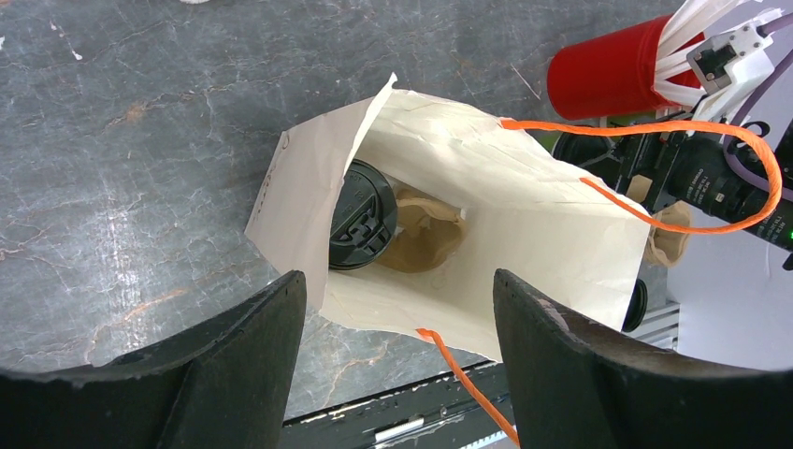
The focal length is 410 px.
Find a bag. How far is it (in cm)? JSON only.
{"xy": [543, 229], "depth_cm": 33.7}
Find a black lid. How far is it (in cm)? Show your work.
Location: (365, 214)
Opposite edges: (352, 269), (377, 170)
Size in the image = √((377 - 352)² + (269 - 170)²) = 102 px
Real size ≈ 8.2 cm
Distance from the camera = focal length · real size / size in the image = 410 · 8.2 / 102 = 33.0 cm
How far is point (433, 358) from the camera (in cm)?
53.8
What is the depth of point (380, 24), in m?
0.450
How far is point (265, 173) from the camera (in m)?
0.412
